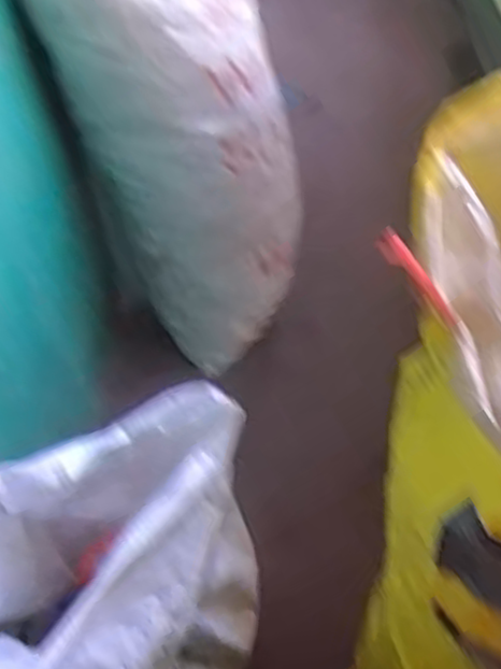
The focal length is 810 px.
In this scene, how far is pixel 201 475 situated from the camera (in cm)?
82.1

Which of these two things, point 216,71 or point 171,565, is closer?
point 171,565

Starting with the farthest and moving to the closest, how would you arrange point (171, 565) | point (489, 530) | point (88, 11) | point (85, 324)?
1. point (85, 324)
2. point (88, 11)
3. point (171, 565)
4. point (489, 530)

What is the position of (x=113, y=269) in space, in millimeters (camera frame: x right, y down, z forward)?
(-257, -121, 1598)

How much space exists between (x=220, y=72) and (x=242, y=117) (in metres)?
0.078

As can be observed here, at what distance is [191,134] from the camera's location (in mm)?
1351

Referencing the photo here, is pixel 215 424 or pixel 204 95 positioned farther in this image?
pixel 204 95

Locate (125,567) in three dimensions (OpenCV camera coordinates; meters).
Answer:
(-0.116, 0.218, 0.757)

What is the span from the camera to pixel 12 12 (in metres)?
1.268

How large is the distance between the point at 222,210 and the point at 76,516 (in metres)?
0.626

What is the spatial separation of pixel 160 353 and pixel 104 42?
560 mm

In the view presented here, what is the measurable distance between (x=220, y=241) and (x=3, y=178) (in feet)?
1.225

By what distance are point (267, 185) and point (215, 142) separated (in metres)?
0.116

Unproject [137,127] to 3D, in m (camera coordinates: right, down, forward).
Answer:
(-0.184, -0.343, 1.408)

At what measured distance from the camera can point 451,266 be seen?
521mm

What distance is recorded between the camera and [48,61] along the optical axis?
1.371m

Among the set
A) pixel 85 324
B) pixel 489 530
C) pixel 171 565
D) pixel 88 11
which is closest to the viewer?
pixel 489 530

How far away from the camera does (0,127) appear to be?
1.253 meters

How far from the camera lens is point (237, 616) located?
997mm

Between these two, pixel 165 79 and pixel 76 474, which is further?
pixel 165 79

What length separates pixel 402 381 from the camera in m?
0.711

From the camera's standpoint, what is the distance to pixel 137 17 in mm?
1253

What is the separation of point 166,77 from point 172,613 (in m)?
0.857
